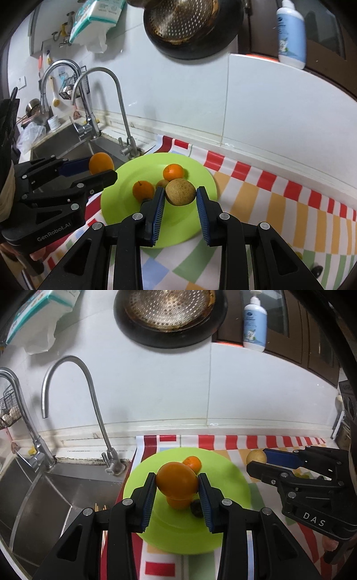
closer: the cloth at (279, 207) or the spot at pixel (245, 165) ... cloth at (279, 207)
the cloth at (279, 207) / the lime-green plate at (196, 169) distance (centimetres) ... 20
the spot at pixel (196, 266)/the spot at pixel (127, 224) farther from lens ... spot at pixel (196, 266)
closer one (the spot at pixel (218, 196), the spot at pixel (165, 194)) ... spot at pixel (165, 194)
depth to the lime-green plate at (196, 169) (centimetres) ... 29
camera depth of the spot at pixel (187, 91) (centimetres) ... 29
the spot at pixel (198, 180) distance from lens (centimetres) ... 27
